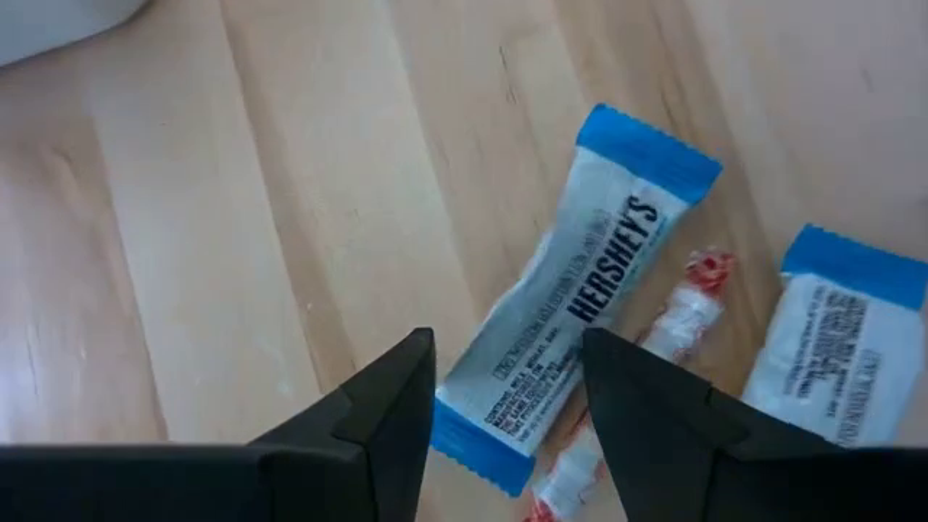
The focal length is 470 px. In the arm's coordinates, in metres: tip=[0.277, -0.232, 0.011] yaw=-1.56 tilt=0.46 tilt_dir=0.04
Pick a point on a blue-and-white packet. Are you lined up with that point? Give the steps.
Blue-and-white packet: at (579, 292)
Spot straight below the gripper: (511, 347)
Gap right in the picture: about 0.016 m
Gap up in the picture: about 0.012 m
Picture right, in the arm's axes = (cos(yaw), sin(yaw)) = (cos(-1.56), sin(-1.56)) = (0.011, -1.000)
Picture up, in the arm's axes = (-sin(yaw), cos(yaw)) = (1.000, 0.011)
Move = gap right * picture right + gap up * picture up = 0.016 * (0.011, -1.000) + 0.012 * (1.000, 0.011) = (0.012, -0.016) m
Goal = tip + move = (0.277, -0.232) + (0.012, -0.016) = (0.289, -0.248) m
Length of the move = sqrt(0.012^2 + (-0.016)^2) = 0.02000 m
Lined up (within 0.02 m)? 0.02000 >= 0.02, so no
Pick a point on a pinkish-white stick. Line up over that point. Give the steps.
Pinkish-white stick: at (679, 325)
Spot straight below the gripper: (511, 347)
Gap right in the picture: about 0.040 m
Gap up in the picture: about 0.005 m
Picture right, in the arm's axes = (cos(yaw), sin(yaw)) = (cos(-1.56), sin(-1.56)) = (0.011, -1.000)
Picture up, in the arm's axes = (-sin(yaw), cos(yaw)) = (1.000, 0.011)
Move = gap right * picture right + gap up * picture up = 0.040 * (0.011, -1.000) + 0.005 * (1.000, 0.011) = (0.005, -0.040) m
Goal = tip + move = (0.277, -0.232) + (0.005, -0.040) = (0.282, -0.272) m
Length of the move = sqrt(0.005^2 + (-0.040)^2) = 0.040 m
Lined up before moving (within 0.02 m)? 0.040 >= 0.02, so no
